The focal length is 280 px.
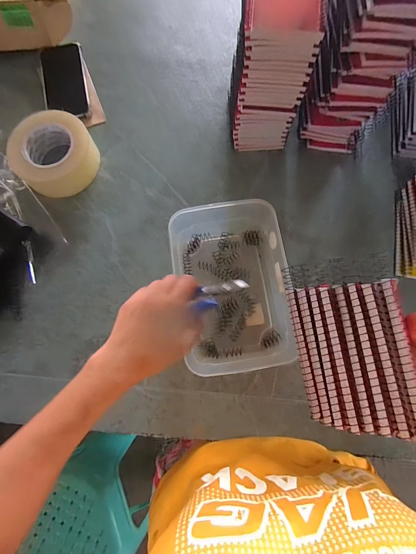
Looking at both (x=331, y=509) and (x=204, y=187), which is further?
(x=204, y=187)

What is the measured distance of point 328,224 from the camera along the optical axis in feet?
1.551

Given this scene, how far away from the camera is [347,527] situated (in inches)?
7.52

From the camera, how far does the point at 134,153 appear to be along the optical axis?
19.96 inches

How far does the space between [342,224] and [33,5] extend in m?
0.690

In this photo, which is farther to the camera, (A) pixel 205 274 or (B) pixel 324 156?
(B) pixel 324 156

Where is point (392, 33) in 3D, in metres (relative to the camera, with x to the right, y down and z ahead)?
(0.218, -0.289, 0.329)

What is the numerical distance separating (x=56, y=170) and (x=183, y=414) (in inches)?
17.21

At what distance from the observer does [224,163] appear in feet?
1.643

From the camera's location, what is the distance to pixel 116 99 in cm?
53.9

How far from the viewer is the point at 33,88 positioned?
572mm

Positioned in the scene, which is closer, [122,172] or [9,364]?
[9,364]

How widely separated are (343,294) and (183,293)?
0.498 ft

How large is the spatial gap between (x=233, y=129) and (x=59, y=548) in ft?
3.015

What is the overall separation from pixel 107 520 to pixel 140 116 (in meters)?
0.854

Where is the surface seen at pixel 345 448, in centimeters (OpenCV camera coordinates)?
(19.9, 24.7, 40.0)

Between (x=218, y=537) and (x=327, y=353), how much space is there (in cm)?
16.5

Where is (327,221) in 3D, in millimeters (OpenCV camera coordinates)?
(206, -95, 475)

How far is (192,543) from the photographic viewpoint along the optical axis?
0.620ft

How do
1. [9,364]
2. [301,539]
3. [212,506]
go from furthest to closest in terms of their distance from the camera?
[9,364]
[212,506]
[301,539]

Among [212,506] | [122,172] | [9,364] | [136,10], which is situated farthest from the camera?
[136,10]

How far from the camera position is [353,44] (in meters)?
0.343

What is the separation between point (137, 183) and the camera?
494 mm
